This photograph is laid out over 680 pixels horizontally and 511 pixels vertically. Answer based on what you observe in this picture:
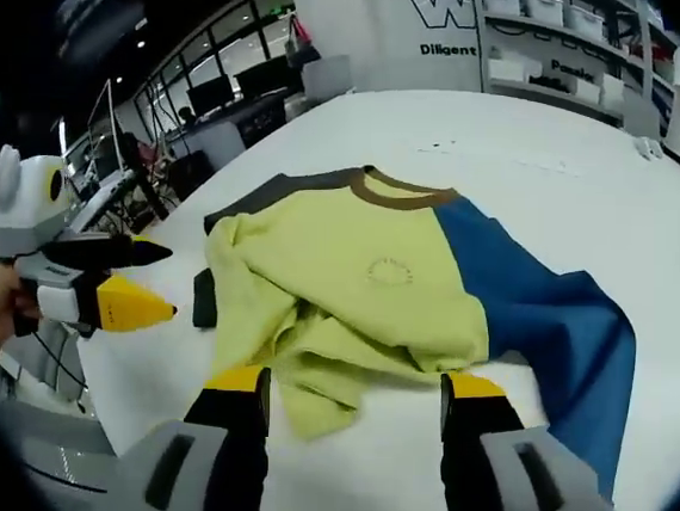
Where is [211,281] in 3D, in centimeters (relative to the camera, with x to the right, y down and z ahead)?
(-14.0, 2.8, 24.9)

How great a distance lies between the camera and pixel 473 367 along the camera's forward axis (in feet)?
0.452

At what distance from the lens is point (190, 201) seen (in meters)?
0.462

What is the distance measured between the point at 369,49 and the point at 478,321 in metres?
2.504

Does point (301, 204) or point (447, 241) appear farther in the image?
point (301, 204)

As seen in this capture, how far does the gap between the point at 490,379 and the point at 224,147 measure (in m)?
2.310

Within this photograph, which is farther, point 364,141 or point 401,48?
point 401,48

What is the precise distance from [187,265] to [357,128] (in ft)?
1.431

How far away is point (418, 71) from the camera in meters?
1.868

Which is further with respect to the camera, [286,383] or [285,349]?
[285,349]

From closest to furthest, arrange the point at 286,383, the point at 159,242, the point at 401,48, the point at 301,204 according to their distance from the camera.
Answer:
the point at 286,383, the point at 301,204, the point at 159,242, the point at 401,48

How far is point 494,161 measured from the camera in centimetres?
30.5

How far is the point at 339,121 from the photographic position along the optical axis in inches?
22.98

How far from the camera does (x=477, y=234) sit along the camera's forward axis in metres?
0.210

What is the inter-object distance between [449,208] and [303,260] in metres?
0.157

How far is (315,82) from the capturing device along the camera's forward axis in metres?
1.882

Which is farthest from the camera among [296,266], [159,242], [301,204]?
[159,242]

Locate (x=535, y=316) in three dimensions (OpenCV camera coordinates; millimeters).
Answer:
(118, 37, 116)

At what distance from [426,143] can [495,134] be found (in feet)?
0.518

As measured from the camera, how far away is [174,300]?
0.255 metres

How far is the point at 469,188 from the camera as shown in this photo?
272 mm

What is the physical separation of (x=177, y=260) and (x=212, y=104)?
2696 millimetres

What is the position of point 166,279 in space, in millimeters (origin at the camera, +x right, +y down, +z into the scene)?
(-242, 33, 288)
